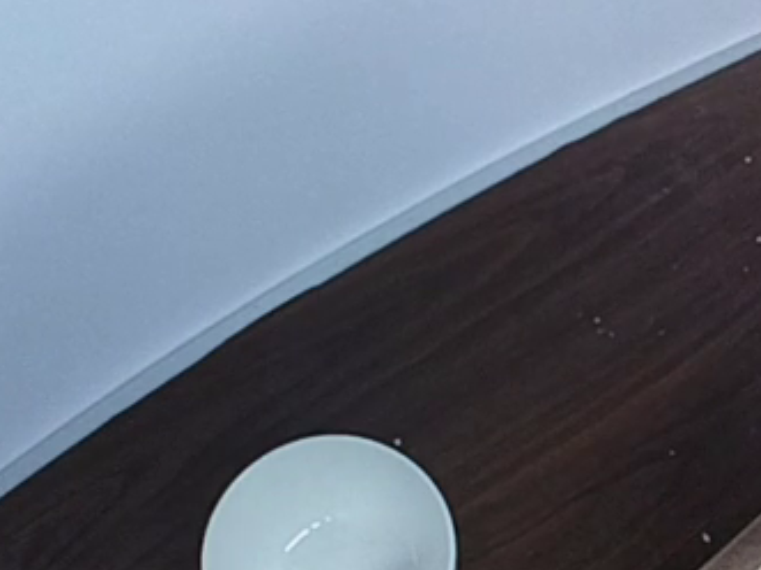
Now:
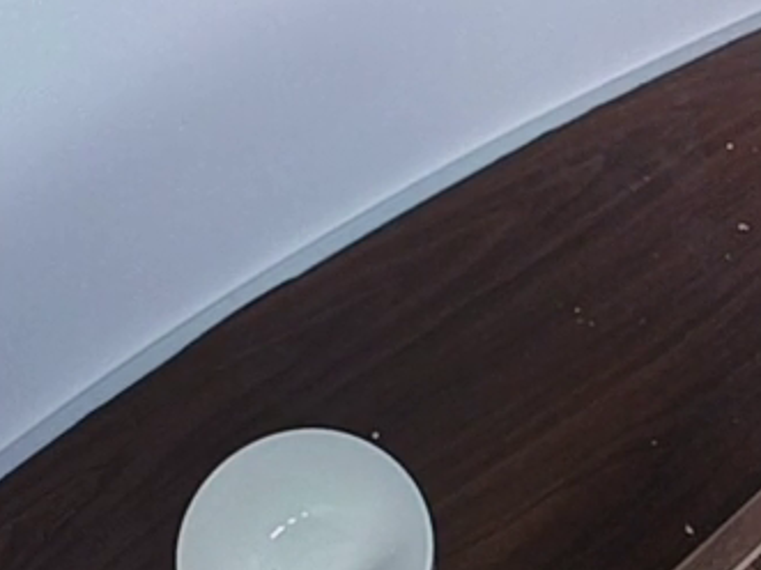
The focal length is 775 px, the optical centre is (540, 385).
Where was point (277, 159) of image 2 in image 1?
[301, 169]
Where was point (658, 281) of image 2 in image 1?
[677, 293]
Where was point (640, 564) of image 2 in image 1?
out of view
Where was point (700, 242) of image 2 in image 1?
[718, 254]
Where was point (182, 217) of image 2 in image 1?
[208, 224]
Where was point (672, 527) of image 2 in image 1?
[689, 535]
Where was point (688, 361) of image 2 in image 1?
[706, 372]
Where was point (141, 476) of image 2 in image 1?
[164, 480]
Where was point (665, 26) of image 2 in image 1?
[684, 39]
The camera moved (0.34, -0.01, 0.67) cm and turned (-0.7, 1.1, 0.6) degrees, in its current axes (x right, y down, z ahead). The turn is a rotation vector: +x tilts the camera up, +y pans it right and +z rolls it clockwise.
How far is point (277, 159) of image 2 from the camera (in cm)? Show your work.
Same point in image 1: (301, 169)
Lens distortion: too large to triangulate
Depth by eye ~ 45.5 cm
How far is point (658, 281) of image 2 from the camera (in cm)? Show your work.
Same point in image 1: (677, 293)
Lens distortion: small
Without the rotation = (677, 293) rotated by (0.7, -1.1, -0.6) degrees = (661, 282)
Shift in x = 661 - 658 = 3 px, too small to triangulate
Depth by eye ~ 48.4 cm
